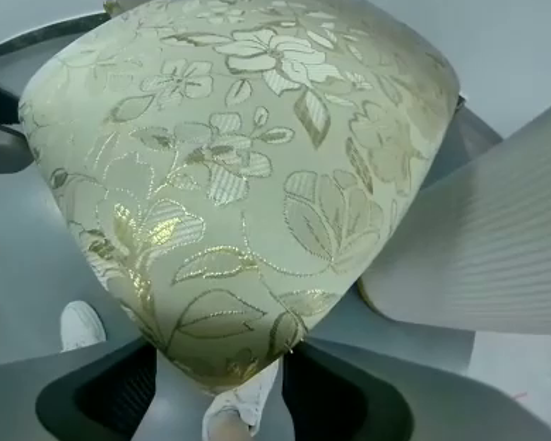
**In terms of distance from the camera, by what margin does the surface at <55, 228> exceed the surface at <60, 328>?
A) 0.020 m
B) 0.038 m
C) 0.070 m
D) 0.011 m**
C

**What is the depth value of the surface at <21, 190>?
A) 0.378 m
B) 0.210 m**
A

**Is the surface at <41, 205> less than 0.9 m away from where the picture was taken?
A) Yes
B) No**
A

